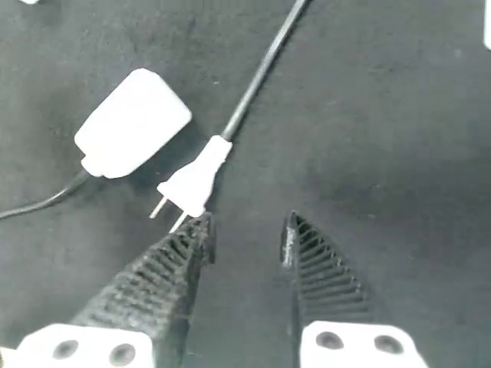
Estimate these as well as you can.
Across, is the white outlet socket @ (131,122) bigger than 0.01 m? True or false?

true

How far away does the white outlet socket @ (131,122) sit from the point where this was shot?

Maybe 0.157 m.

